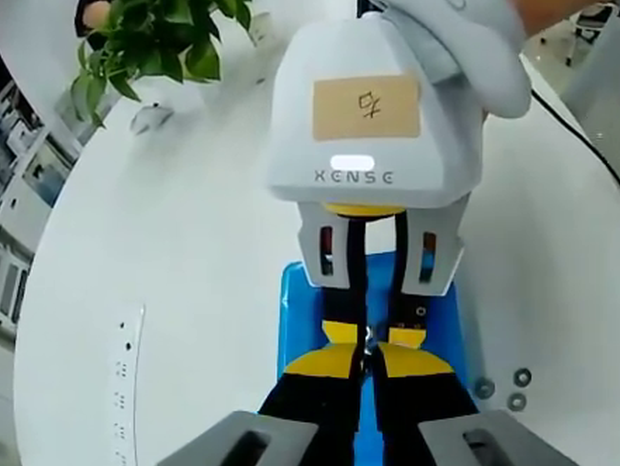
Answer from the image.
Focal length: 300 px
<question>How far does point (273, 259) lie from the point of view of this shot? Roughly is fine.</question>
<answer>approximately 12 inches</answer>
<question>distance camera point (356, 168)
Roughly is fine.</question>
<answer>approximately 3 inches</answer>
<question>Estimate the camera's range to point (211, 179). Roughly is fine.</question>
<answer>approximately 16 inches</answer>
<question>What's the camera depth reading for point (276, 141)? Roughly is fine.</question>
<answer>approximately 3 inches</answer>
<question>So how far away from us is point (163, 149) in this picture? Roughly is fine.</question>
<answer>approximately 20 inches</answer>
